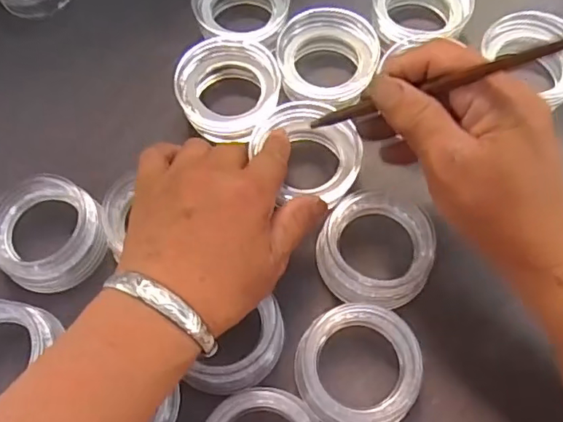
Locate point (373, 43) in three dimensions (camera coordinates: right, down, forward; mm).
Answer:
(63, -114, 374)

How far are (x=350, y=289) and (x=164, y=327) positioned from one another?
4.80 inches

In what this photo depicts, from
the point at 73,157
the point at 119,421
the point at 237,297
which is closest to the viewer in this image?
the point at 119,421

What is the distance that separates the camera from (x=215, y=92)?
385 mm

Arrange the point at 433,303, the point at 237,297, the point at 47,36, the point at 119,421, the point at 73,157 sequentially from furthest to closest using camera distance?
the point at 47,36, the point at 73,157, the point at 433,303, the point at 237,297, the point at 119,421

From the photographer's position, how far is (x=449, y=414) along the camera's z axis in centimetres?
30.0

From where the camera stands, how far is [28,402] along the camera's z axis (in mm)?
210

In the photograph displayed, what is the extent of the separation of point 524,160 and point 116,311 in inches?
7.28

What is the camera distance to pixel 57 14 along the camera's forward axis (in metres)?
0.428

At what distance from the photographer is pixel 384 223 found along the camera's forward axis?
35.1 cm

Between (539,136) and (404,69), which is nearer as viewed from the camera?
(539,136)

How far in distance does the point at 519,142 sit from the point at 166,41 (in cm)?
27.5

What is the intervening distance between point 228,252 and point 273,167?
0.205ft

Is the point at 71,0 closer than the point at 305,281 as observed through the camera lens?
No

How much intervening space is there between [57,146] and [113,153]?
0.040 metres

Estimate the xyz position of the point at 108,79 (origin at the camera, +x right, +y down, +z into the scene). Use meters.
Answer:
(-0.127, -0.097, 0.399)

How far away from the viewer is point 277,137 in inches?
13.00

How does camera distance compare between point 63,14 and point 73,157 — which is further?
point 63,14

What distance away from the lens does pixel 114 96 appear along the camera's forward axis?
0.392 meters

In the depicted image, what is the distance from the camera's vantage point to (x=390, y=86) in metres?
0.269

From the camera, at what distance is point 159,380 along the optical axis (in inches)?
9.04

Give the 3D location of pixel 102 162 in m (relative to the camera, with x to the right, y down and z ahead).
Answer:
(-0.118, -0.032, 0.358)

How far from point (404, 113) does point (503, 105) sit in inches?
1.75
